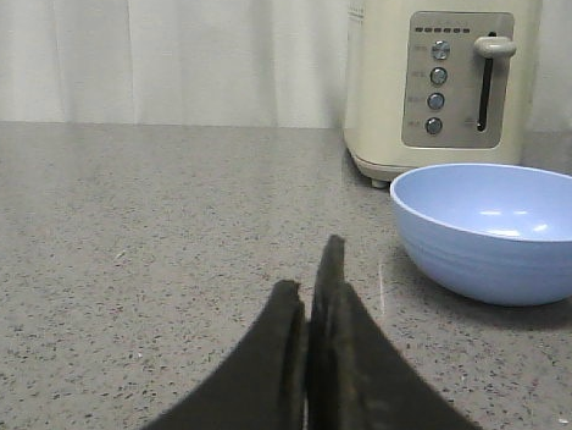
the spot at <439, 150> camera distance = 50 cm.
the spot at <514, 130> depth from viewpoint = 50 cm.
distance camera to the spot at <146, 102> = 77 cm.
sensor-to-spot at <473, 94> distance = 48 cm.
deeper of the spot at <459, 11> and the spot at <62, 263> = The spot at <459, 11>.
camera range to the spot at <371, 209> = 49 cm.
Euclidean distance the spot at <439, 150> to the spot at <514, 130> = 7 cm.
